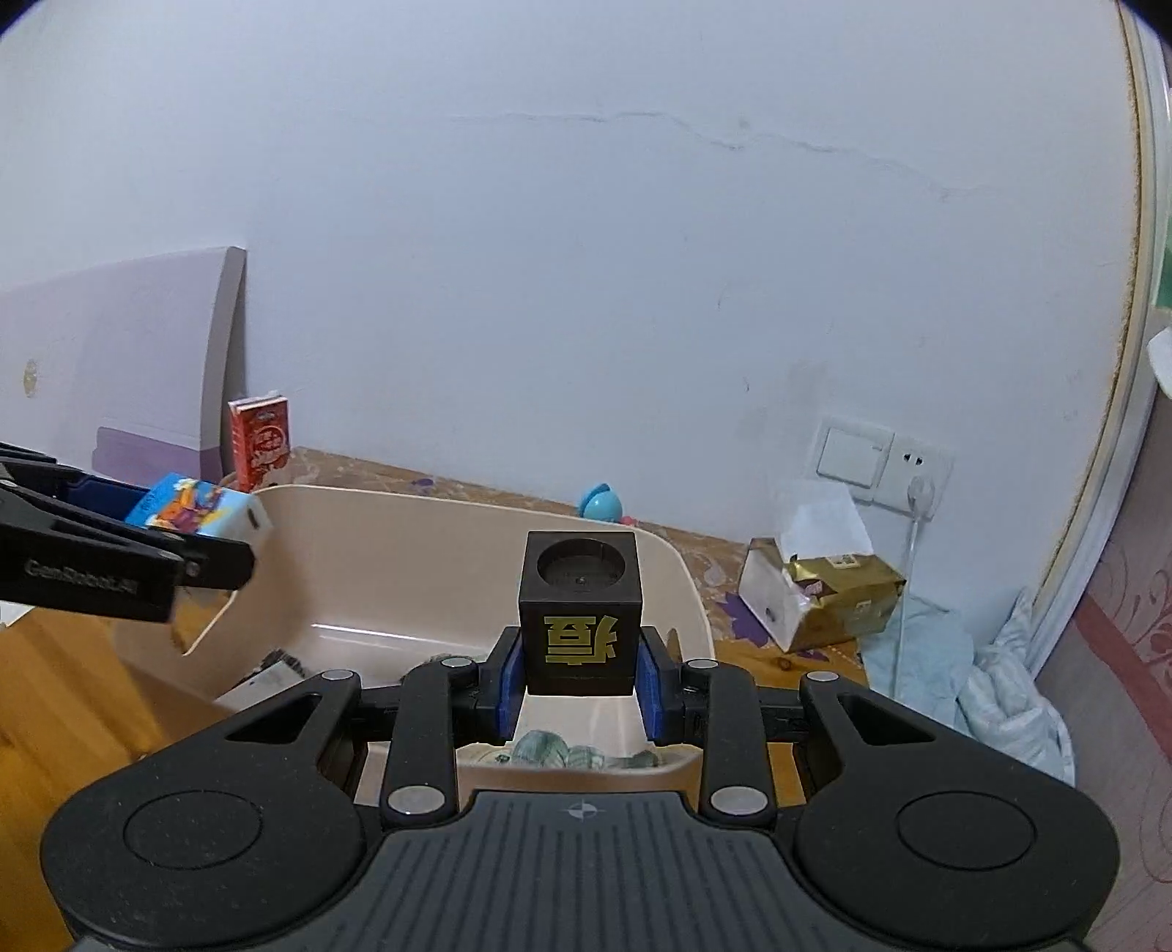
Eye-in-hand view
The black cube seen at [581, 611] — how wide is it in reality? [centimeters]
Around 3 centimeters, I'd say.

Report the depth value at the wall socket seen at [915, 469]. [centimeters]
55 centimeters, roughly.

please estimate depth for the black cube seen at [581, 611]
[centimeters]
Looks like 13 centimeters.

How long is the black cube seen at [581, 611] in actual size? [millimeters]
Roughly 43 millimeters.

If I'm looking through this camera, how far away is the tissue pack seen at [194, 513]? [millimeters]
About 180 millimeters from the camera.

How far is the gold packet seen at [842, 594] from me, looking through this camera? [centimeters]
It's roughly 44 centimeters from the lens.

